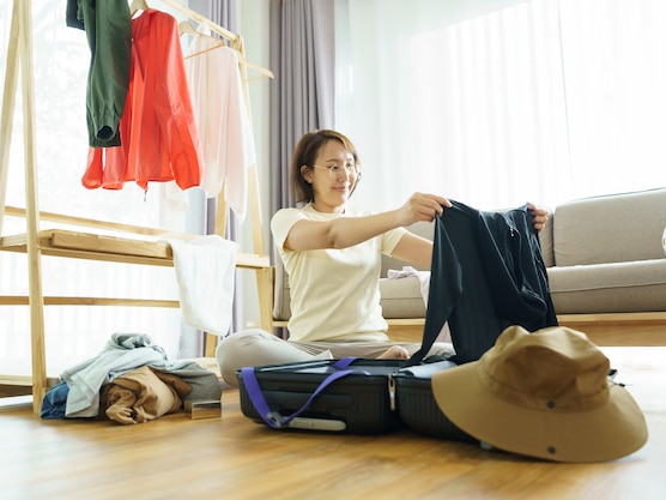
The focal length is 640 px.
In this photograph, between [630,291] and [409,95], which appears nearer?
[630,291]

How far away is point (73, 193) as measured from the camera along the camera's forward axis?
2971mm

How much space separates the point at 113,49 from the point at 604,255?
7.14 feet

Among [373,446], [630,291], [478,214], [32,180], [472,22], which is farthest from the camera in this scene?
[472,22]

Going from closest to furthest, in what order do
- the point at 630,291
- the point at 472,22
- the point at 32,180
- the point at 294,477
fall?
the point at 294,477 < the point at 32,180 < the point at 630,291 < the point at 472,22

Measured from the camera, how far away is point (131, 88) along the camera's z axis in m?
2.26

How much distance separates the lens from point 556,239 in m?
3.05

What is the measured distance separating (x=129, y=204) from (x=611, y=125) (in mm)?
2441

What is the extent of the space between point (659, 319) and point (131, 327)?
91.9 inches

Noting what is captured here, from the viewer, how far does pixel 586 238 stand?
2.92 meters

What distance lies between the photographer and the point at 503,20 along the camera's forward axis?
141 inches

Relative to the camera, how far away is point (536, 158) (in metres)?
3.42

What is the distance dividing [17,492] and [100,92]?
4.95 feet

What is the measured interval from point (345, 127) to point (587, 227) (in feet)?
5.74

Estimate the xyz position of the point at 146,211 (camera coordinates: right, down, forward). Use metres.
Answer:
(-0.97, -0.20, 3.31)

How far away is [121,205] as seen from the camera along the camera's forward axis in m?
3.18

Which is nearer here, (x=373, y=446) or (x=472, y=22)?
(x=373, y=446)

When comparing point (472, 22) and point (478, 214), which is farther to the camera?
point (472, 22)

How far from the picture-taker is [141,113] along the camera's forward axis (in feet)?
7.42

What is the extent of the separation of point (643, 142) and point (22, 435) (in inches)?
116

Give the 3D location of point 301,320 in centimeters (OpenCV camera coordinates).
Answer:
(-9, 21, 188)

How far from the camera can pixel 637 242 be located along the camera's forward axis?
2775 mm

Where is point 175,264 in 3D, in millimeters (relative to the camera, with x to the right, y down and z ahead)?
(-530, 48, 2146)
